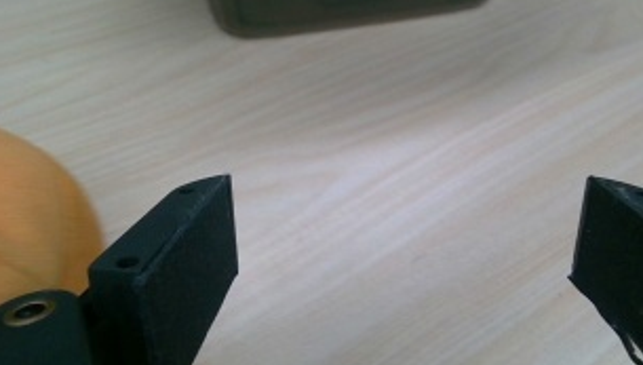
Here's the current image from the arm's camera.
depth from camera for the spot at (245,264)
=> 20.4 cm
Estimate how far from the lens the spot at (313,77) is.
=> 27.4 cm
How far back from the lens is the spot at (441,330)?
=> 18.5 cm
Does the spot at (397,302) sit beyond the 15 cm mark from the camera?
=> yes
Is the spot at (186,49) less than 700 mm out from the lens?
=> yes
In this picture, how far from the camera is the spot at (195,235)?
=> 8.3 cm
